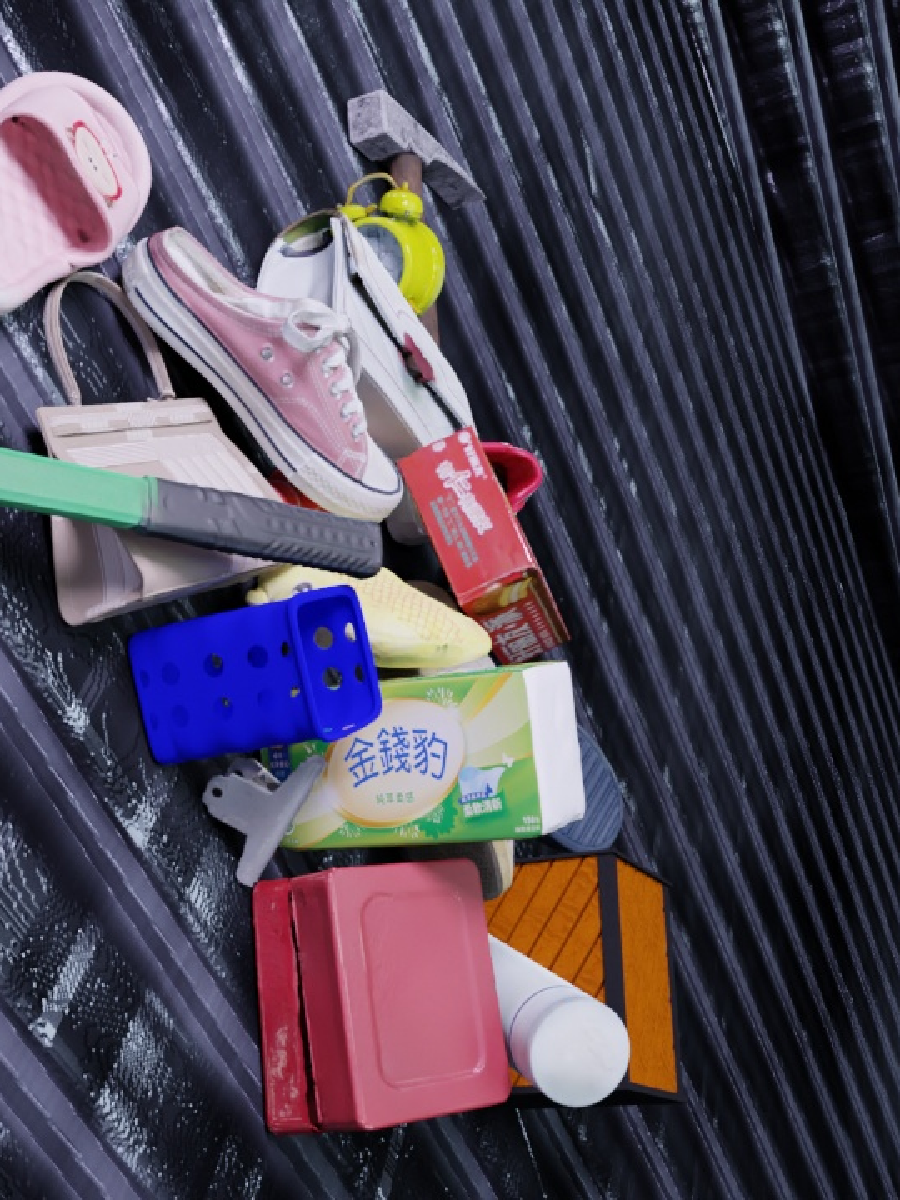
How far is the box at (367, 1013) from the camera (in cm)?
94.3
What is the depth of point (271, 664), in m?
0.84
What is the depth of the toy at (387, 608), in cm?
98.9
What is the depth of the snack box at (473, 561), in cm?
111.4
